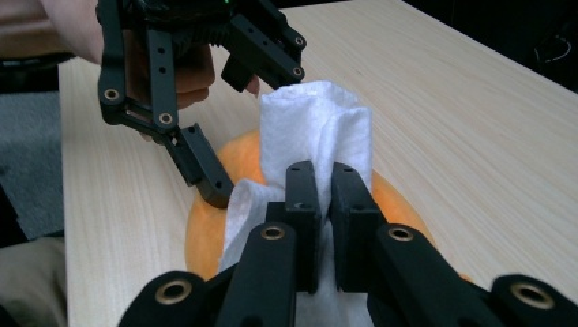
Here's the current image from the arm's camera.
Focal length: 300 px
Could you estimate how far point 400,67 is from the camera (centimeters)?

41.1 cm

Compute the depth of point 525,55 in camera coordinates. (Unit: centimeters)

136.5 cm

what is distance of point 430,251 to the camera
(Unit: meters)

0.062 m

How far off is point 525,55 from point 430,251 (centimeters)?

176.9 cm

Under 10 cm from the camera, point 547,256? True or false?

false

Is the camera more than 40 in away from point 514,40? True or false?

true

